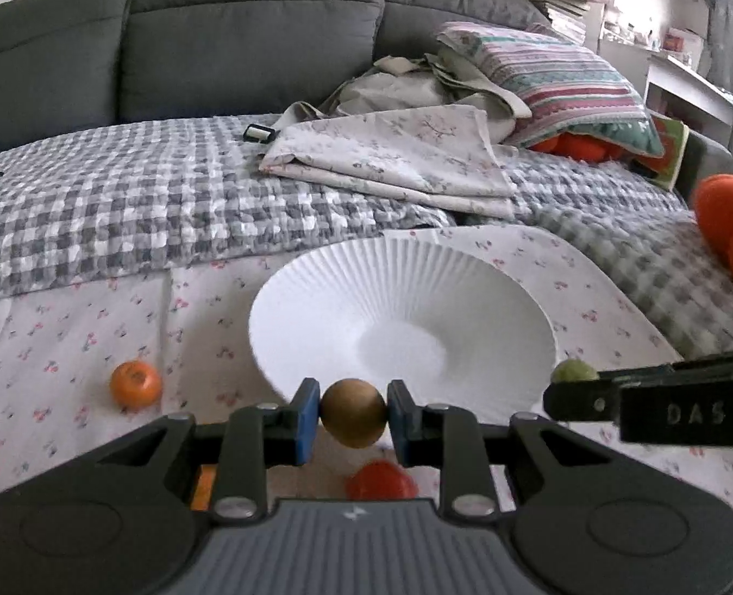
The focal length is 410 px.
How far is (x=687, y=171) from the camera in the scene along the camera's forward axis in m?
0.622

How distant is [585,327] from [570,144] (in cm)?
48.7

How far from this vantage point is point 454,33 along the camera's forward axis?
0.652m

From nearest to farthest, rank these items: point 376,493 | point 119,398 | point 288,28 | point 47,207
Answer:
point 376,493 < point 119,398 < point 47,207 < point 288,28

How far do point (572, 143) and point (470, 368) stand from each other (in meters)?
0.586

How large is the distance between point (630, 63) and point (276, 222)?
144.8 cm

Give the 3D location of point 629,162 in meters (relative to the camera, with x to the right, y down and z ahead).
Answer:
(0.563, -0.285, 0.695)

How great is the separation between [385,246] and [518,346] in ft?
0.484

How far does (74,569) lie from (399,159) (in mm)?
545

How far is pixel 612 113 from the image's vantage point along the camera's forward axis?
551 mm

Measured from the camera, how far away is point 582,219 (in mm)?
428

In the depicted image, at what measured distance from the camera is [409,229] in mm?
417

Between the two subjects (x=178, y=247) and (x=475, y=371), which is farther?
(x=178, y=247)

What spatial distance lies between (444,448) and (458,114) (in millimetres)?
580

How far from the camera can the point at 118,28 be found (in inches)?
25.26

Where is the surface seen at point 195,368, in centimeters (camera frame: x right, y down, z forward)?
(-12.6, 5.3, 27.7)

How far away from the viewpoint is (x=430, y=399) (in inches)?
10.30

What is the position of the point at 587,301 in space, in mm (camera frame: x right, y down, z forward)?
(212, 4, 348)

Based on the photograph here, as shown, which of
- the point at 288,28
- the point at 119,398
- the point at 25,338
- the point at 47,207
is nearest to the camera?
the point at 119,398

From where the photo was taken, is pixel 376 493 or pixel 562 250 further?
pixel 562 250

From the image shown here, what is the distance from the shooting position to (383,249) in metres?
0.361

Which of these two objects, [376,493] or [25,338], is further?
[25,338]

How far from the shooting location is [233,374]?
27.9cm
